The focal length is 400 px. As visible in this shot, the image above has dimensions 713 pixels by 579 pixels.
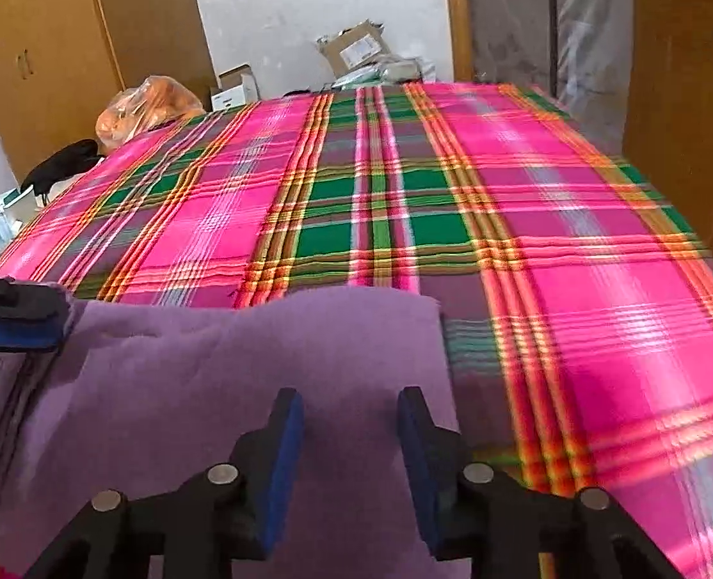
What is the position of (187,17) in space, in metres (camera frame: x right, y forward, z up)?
(-0.641, 1.132, 1.046)

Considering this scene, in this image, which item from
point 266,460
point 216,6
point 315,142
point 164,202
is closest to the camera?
point 266,460

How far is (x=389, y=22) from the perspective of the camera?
3.835 feet

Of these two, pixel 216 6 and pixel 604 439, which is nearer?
pixel 604 439

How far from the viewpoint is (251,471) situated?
79mm

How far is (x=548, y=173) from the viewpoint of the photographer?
0.30 m

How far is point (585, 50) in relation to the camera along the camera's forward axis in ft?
4.15

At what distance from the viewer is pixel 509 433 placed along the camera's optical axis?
0.469 ft

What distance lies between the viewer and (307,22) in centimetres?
121.0

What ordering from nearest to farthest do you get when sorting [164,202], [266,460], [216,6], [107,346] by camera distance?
[266,460], [107,346], [164,202], [216,6]

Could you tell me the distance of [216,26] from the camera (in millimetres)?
1241

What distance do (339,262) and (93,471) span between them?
179mm

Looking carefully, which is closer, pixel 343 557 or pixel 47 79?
pixel 343 557

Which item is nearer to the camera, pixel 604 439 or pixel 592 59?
pixel 604 439

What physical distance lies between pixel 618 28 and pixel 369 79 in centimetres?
120.3

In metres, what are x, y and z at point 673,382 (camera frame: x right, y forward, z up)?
(0.154, 0.140, -0.044)

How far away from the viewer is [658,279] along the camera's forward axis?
19.1 centimetres

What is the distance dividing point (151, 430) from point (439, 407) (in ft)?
0.38

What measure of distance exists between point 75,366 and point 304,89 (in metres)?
1.48

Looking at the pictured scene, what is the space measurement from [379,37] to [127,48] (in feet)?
2.68

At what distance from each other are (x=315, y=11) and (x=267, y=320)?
1448 millimetres

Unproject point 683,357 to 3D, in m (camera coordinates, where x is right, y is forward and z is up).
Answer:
(0.170, 0.148, -0.034)

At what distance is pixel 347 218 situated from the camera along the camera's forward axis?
0.912 ft
